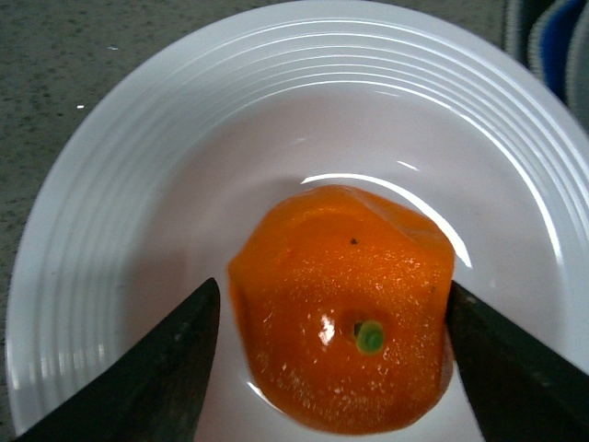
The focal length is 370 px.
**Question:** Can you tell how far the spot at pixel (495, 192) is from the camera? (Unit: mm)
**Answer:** 149

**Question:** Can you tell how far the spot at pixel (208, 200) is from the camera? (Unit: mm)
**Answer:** 133

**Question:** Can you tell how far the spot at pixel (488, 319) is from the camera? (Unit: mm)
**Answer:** 82

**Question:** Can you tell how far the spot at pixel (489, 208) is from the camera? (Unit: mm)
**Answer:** 150

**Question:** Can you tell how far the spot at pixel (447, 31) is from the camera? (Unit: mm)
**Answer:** 137

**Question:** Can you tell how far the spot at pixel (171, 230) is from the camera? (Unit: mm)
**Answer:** 125

